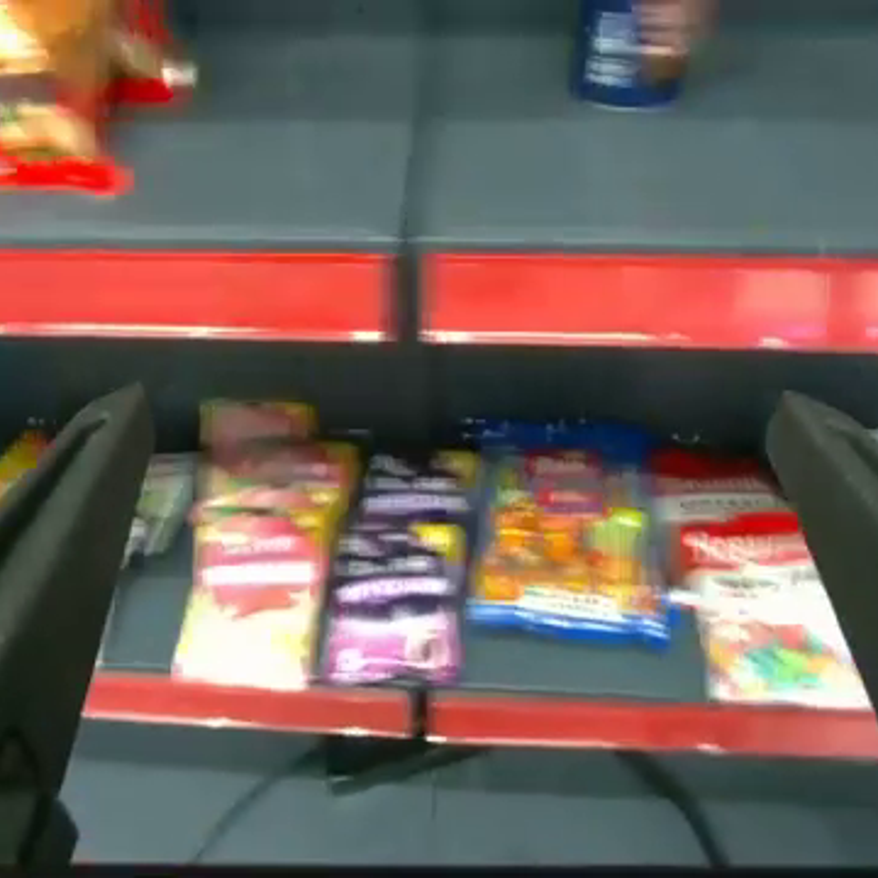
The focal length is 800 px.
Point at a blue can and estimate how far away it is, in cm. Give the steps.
Position in the image: (632, 47)
Edge pixels: (574, 54), (686, 54)
Apparent span = 686 - 574 = 112 px
Actual span ~ 6.3 cm
Distance from the camera = focal length * actual span / apparent span = 800 * 6.3 / 112 = 45.0 cm
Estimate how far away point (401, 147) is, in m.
0.436
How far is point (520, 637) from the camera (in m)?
0.671
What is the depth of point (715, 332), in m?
0.359
